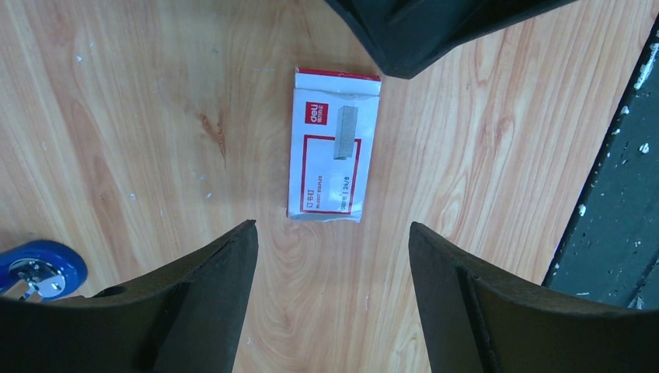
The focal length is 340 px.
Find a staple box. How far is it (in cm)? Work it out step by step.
Location: (334, 167)
Edges: (325, 222), (338, 72)
Size in the image = √((338 - 325)² + (222 - 72)²) = 151 px
Real size ≈ 7.5 cm
Distance = focal length · real size / size in the image = 340 · 7.5 / 151 = 16.9 cm
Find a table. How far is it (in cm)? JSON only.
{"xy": [155, 116], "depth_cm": 15.9}
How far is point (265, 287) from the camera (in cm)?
21.3
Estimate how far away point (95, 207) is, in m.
0.180
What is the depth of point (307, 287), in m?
0.215
